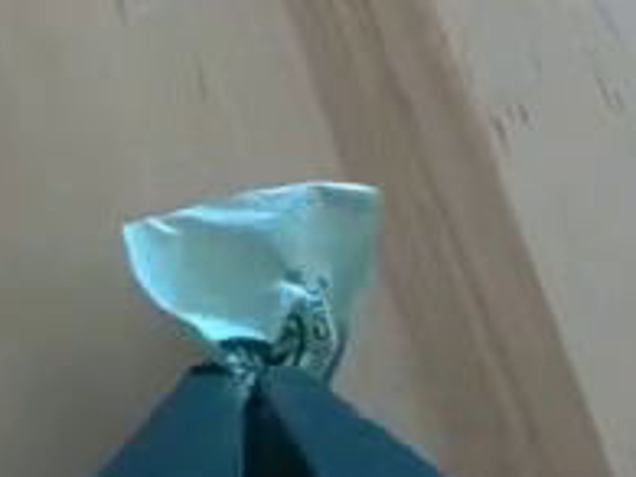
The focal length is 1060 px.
If you stretched a string from the surface at 242,377 straight to the surface at 89,423, how long would it be in metres? Leave out the unit.
Answer:
0.020
If you stretched a string from the surface at 242,70 straight to the surface at 321,155, how long would it be in metres? Leave out the unit.
Answer:
0.014
If you stretched a string from the surface at 575,253 straight to the surface at 376,403, how long would it be in metres? Leave out the unit.
Answer:
0.031
What is the distance between the camera and the surface at 242,377 in metres? Leave out the unit.
Answer:
0.104
Quick one: depth of the surface at 242,70 in metres? Leave out the unit.
Answer:
0.130
i need the depth for the surface at 321,155
Measure in metres. Leave out the unit.
Answer:
0.129
